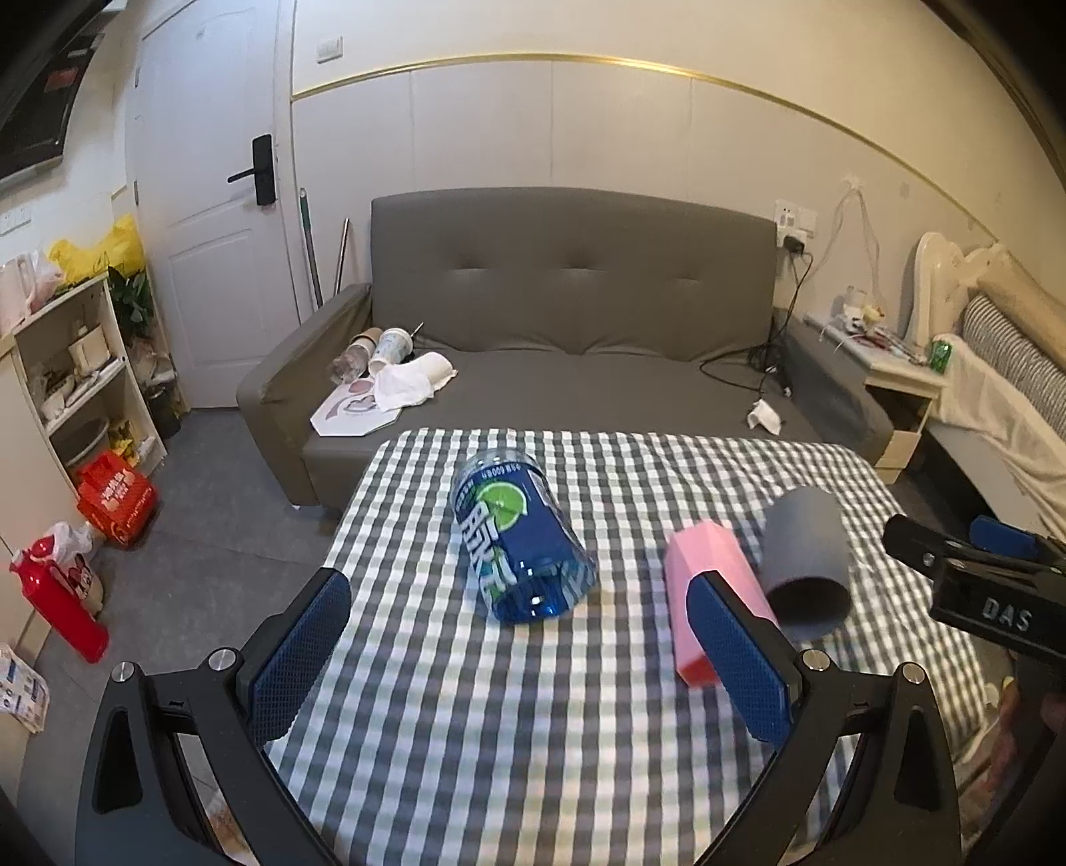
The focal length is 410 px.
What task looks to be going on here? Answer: Looks like handling the containers on the table with grippers, though nothing is held yet.
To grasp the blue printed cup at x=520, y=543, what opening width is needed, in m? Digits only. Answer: 0.066
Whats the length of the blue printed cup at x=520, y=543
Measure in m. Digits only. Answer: 0.123
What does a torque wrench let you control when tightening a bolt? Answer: How much torque is applied.
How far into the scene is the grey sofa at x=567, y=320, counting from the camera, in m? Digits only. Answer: 1.056
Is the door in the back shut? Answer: Yes, it's closed.
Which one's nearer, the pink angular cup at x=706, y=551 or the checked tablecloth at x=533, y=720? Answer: checked tablecloth
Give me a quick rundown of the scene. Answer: It's a lived-in room with a grey sofa against the wall, a white door and shelves on the left, and part of a bed on the right. In front is a cloth-covered table with a few containers on it, and black gripper jaws with blue pads reach in from the bottom. Bags and other clutter sit around the edges.
